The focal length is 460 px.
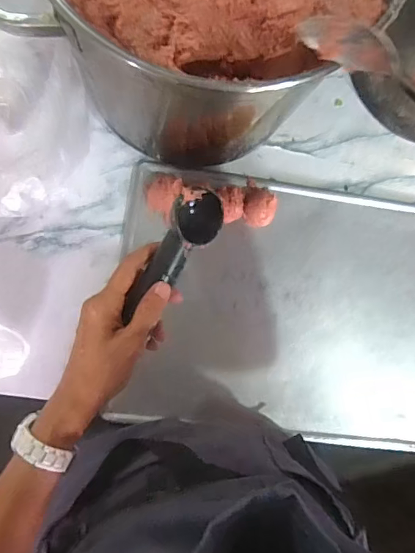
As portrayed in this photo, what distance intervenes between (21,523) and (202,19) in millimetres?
376

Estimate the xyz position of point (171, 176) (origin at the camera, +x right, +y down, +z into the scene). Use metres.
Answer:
(-0.046, -0.127, 0.588)

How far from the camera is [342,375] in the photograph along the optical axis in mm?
631

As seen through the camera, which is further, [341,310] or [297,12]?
[341,310]

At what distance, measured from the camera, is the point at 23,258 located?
59.2 centimetres

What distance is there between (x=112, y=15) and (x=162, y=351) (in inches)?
15.79

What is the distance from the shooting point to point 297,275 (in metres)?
0.621

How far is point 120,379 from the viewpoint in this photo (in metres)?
0.371

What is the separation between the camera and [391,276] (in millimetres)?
628

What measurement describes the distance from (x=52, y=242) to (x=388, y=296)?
451 mm

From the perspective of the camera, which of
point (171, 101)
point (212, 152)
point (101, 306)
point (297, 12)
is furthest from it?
point (212, 152)

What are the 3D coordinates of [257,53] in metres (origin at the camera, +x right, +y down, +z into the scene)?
(0.038, -0.170, 0.343)

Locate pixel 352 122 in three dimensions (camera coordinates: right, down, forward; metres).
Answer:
(0.203, -0.216, 0.630)

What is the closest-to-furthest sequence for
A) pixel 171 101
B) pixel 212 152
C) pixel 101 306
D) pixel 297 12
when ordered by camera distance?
pixel 297 12 → pixel 101 306 → pixel 171 101 → pixel 212 152

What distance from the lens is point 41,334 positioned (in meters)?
0.596

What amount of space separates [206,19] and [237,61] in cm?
4.1

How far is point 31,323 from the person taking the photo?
59.7 centimetres

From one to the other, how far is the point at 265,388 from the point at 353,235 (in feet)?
0.778

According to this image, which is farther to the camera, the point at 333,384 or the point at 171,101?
the point at 333,384

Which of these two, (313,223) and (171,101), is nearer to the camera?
(171,101)

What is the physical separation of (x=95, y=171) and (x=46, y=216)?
83mm

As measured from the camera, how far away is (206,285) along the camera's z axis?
1.983ft

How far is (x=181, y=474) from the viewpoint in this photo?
1.224 feet
